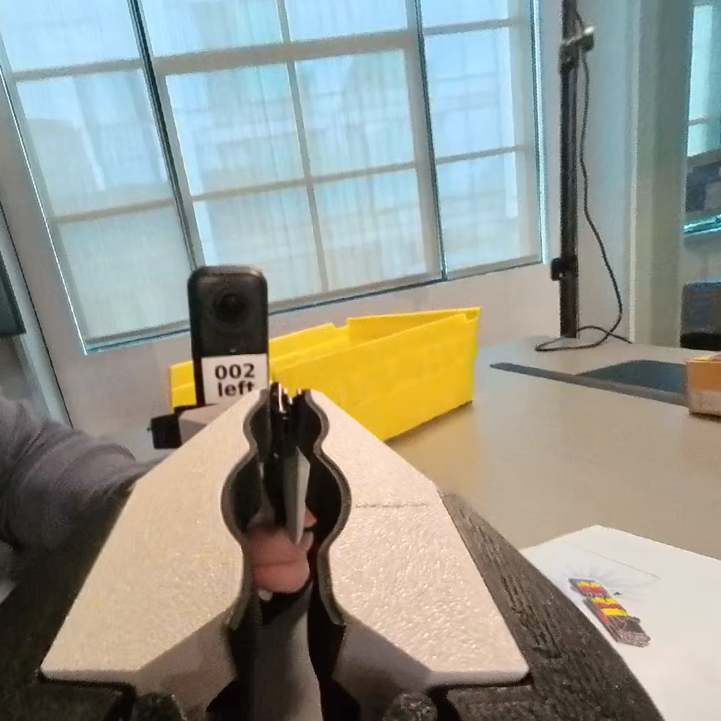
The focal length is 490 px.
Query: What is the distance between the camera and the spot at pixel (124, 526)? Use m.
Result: 0.079 m.
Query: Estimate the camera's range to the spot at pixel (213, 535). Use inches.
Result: 3.1 in.
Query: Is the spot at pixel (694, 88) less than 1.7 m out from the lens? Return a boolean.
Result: False
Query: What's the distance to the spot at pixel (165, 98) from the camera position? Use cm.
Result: 279.2 cm.
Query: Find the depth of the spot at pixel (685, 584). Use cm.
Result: 22.3 cm.
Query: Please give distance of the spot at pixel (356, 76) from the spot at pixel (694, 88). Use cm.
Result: 228.7 cm.
